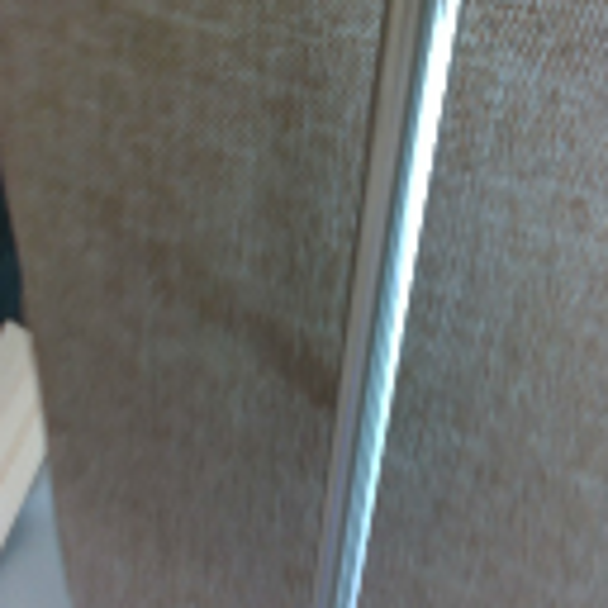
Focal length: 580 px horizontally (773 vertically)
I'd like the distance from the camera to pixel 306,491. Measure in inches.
6.5 in
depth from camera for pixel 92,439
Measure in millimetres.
176 mm
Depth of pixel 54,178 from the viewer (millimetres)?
140 mm
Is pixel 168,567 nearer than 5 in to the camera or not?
no
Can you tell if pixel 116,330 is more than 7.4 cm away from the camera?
yes
